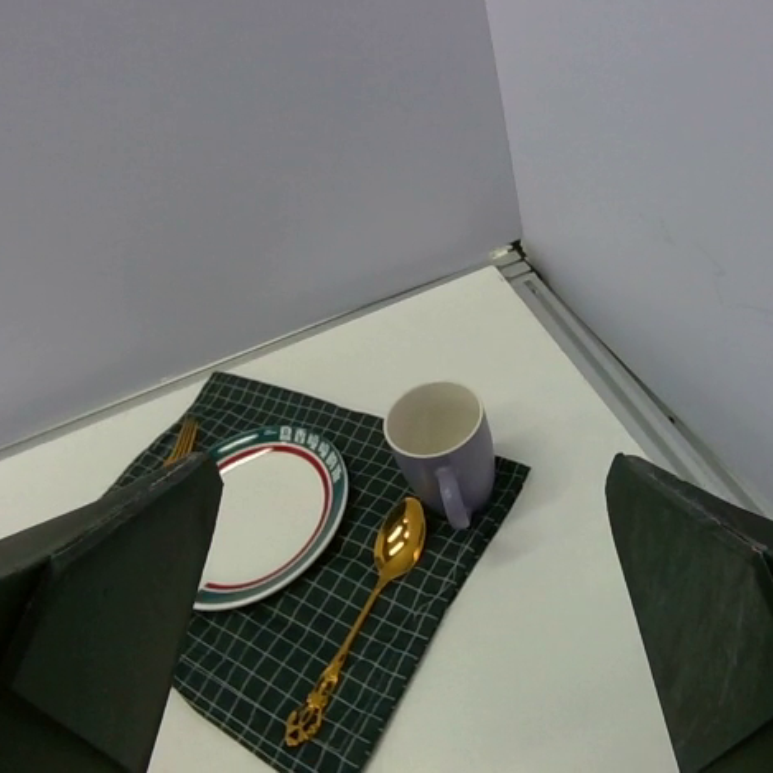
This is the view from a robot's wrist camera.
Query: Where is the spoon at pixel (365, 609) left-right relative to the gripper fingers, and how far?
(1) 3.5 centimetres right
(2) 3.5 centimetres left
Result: 2
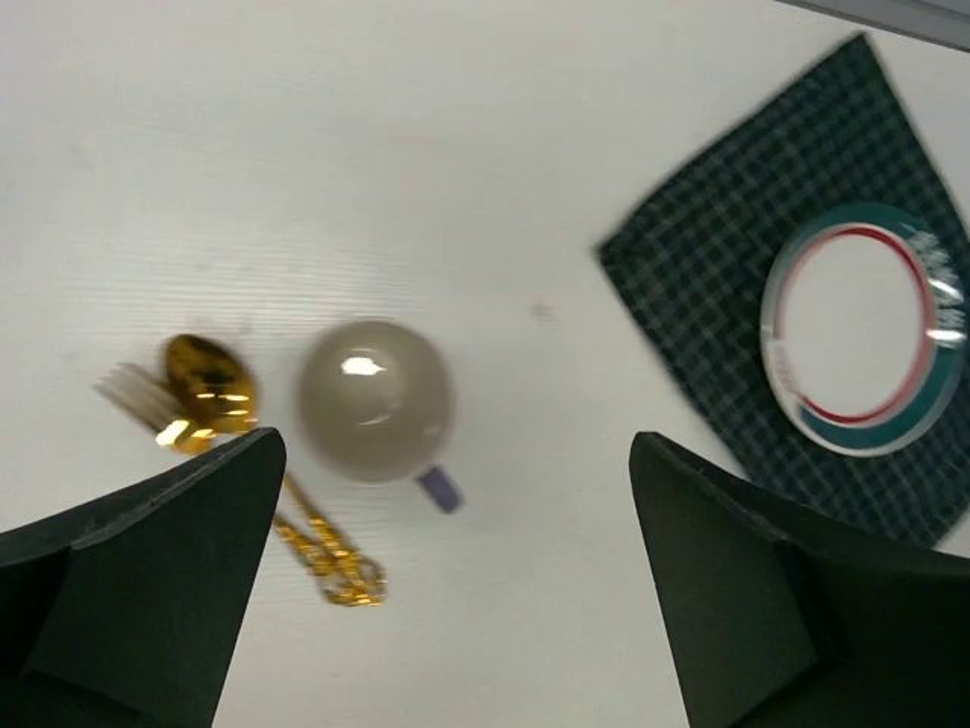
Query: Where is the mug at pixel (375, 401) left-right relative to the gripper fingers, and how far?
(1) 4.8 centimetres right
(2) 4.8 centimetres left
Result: 2
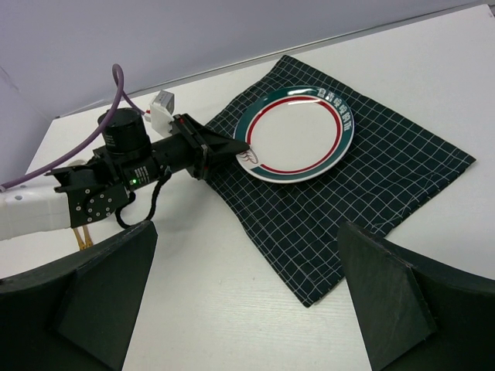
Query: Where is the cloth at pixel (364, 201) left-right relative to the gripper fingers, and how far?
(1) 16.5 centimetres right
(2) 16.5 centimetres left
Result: 1
